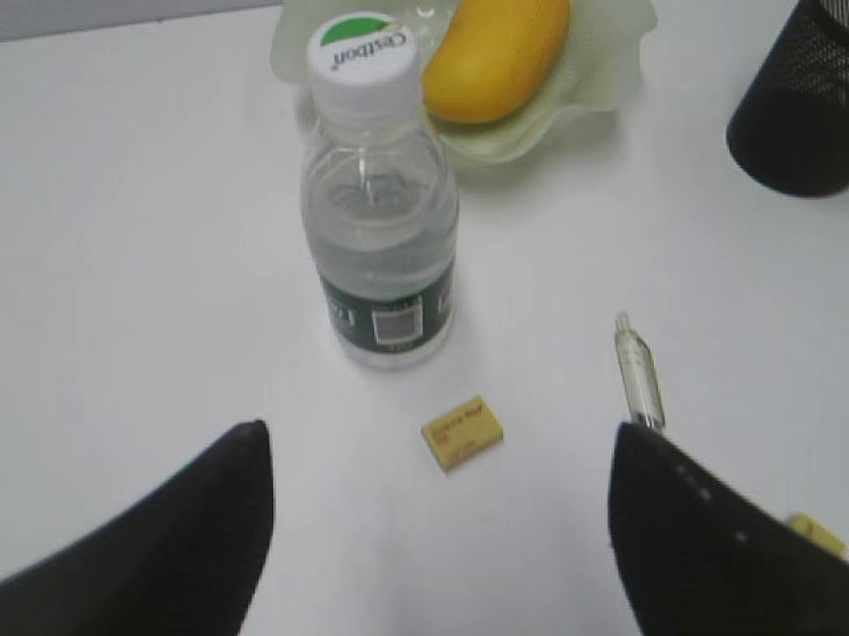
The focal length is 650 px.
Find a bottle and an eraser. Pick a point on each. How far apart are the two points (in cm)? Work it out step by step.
Bottle: at (378, 188), depth ~ 21.2 cm
Eraser: at (464, 431), depth ~ 28.8 cm
Difference in the image plane ~ 10.1 cm
Depth difference = 28.8 - 21.2 = 7.6 cm
Total distance = sqrt(difference in the image plane**2 + depth difference**2) = sqrt(10.1**2 + 7.6**2) = 12.6 cm
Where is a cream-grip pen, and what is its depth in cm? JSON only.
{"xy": [632, 351], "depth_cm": 30.8}
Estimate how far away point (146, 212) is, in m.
0.36
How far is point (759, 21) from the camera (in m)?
0.43
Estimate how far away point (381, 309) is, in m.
0.25
